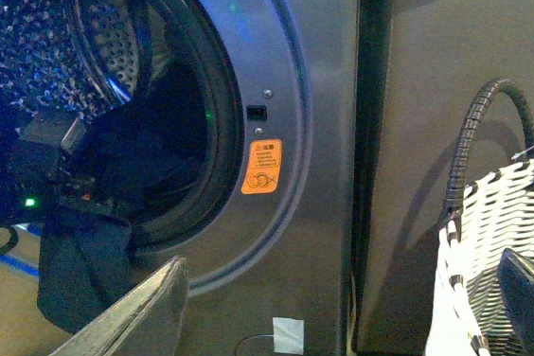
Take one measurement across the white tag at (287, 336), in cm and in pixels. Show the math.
Actual size ≈ 4.0 cm
Opposite edges: (274, 336), (303, 336)
Size in the image = 303 - 274 = 29 px
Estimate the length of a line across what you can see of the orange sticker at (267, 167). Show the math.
Actual size ≈ 3.2 cm
Opposite edges: (248, 164), (280, 170)
Size in the image = √((280 - 248)² + (170 - 164)²) = 33 px
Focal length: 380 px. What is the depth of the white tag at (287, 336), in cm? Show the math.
Distance from the camera = focal length · actual size / size in the image = 380 · 4.0 / 29 = 52.4 cm
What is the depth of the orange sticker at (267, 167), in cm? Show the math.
Distance from the camera = focal length · actual size / size in the image = 380 · 3.2 / 33 = 36.8 cm
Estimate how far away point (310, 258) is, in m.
0.429
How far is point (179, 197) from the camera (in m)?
0.432
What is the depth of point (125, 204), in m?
0.443
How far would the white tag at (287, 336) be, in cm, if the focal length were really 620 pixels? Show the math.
Distance from the camera = focal length · actual size / size in the image = 620 · 4.0 / 29 = 85.5 cm
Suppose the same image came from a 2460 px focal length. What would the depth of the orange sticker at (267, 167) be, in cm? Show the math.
Distance from the camera = focal length · actual size / size in the image = 2460 · 3.2 / 33 = 238.5 cm
